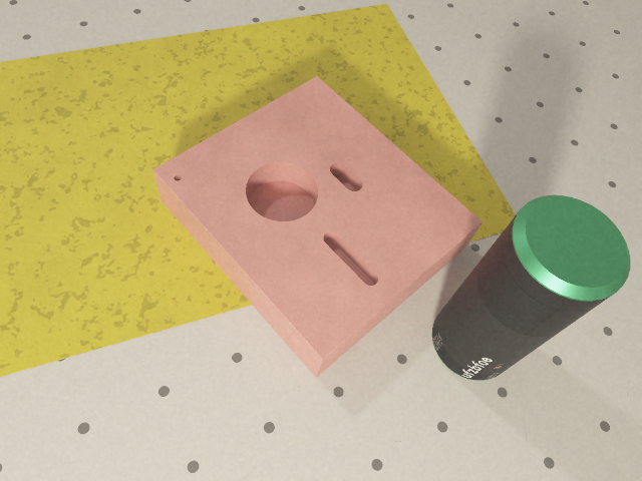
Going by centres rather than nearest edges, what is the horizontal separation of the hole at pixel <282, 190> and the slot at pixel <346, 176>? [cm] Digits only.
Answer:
4.4
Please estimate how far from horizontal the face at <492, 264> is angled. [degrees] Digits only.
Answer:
90
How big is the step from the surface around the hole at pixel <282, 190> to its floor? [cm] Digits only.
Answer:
2.1
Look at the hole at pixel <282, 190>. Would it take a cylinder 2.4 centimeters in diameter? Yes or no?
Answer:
Yes.
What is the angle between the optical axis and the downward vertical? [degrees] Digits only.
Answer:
30
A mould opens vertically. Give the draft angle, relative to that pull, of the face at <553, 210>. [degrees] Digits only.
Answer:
90
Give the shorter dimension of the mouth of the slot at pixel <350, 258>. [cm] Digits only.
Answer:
0.9
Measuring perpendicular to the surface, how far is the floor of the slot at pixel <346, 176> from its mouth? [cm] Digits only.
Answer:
1.3
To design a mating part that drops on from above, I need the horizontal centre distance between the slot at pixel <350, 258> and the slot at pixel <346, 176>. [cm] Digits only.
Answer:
6.1
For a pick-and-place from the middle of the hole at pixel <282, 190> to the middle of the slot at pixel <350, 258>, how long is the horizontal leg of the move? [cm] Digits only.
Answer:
6.4
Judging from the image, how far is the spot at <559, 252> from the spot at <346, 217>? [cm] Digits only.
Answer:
14.2
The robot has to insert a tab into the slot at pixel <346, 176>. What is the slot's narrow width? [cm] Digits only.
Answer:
1.2
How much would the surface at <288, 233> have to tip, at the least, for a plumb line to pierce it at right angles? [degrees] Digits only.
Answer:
0
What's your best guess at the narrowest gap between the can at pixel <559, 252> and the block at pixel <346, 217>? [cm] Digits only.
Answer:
2.1
